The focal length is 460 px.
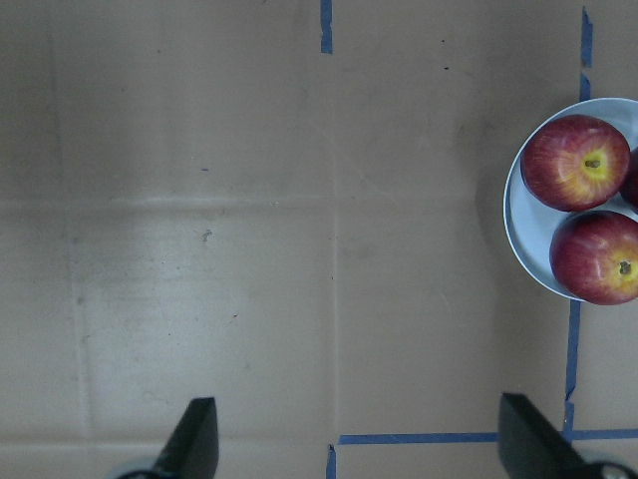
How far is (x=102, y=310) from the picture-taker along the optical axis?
0.448 meters

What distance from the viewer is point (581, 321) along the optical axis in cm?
45.1

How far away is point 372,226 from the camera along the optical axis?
1.441 ft

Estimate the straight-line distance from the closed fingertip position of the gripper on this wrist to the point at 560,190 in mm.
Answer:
294

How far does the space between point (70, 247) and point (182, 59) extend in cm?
20.7

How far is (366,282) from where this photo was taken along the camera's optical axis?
0.445m

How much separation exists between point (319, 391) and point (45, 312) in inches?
10.93

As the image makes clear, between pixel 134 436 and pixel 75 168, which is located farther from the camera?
pixel 134 436

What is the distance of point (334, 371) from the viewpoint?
0.455 m

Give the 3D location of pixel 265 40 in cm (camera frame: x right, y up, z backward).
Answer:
(-5.0, 18.2, -42.0)

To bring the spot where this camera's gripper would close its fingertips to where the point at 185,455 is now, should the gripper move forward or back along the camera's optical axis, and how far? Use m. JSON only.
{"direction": "back", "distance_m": 0.046}

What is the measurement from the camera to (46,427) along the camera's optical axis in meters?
0.460

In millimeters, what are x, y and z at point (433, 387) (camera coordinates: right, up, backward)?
(112, -145, -458)

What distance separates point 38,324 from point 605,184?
52.2cm

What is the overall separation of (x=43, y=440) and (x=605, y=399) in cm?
56.4

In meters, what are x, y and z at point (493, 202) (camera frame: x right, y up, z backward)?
(0.164, 0.037, -0.437)

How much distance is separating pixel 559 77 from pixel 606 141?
0.317 feet

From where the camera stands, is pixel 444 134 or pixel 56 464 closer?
pixel 444 134

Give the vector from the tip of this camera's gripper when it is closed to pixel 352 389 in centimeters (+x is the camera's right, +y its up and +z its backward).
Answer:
(2.0, -8.9, -29.7)

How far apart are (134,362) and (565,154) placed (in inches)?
16.88

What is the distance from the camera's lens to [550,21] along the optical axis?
0.418 metres

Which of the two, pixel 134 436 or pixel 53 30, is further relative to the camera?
pixel 134 436

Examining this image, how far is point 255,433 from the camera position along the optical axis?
462 mm

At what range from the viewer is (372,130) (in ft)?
1.408

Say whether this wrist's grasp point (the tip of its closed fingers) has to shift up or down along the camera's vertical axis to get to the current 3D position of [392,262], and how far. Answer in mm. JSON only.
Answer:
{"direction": "up", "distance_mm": 37}
